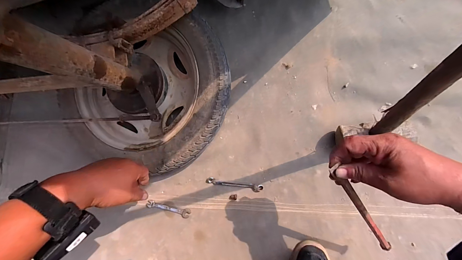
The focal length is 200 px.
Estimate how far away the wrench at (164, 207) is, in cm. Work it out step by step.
Edge pixels: (146, 203), (189, 214)
Physical size across the view ≈ 11.8 cm
Size in the image = √((189 − 146)² + (214 − 203)²) = 44 px
Distance from the camera = focal length × physical size ÷ size in the image = 200 × 11.8 ÷ 44 = 53.6 cm
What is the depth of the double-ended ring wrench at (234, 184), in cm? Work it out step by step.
Edge pixels: (206, 180), (263, 189)
Physical size across the view ≈ 14.8 cm
Size in the image = √((263 − 206)² + (189 − 180)²) = 58 px
Distance from the camera = focal length × physical size ÷ size in the image = 200 × 14.8 ÷ 58 = 51.0 cm
